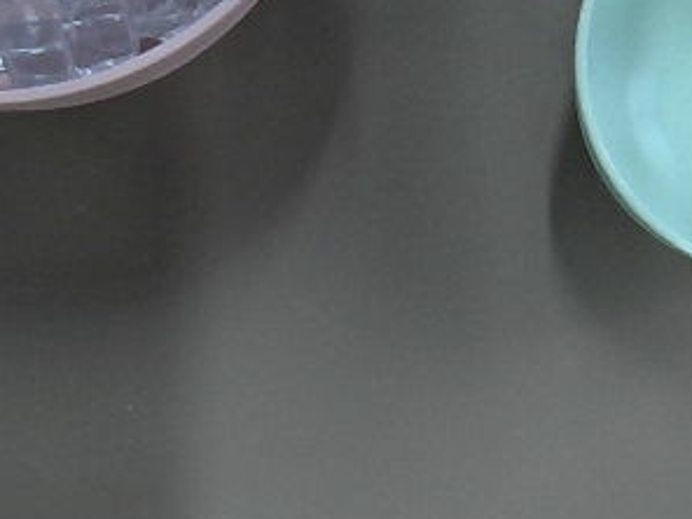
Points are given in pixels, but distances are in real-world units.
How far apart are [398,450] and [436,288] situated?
0.058m

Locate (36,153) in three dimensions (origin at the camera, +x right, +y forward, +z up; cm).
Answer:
(-10.8, 38.0, 3.7)

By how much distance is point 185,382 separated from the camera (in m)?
0.372

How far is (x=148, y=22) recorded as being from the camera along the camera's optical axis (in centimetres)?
33.1

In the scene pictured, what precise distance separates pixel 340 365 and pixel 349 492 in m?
0.044

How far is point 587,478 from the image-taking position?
37.1 cm

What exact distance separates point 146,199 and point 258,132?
0.046 meters

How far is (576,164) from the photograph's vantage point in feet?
1.255

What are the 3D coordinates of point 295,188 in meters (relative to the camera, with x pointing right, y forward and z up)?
(-0.018, 0.380, 0.025)

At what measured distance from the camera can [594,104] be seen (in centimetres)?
34.4

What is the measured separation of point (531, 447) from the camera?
37.2 centimetres

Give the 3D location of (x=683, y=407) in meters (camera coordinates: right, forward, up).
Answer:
(0.118, 0.374, -0.052)

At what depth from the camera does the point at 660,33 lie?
379mm

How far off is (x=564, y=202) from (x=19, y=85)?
7.26 inches

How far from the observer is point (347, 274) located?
37.7 cm

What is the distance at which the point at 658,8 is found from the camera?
37.5 cm

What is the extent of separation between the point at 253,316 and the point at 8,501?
4.18 inches
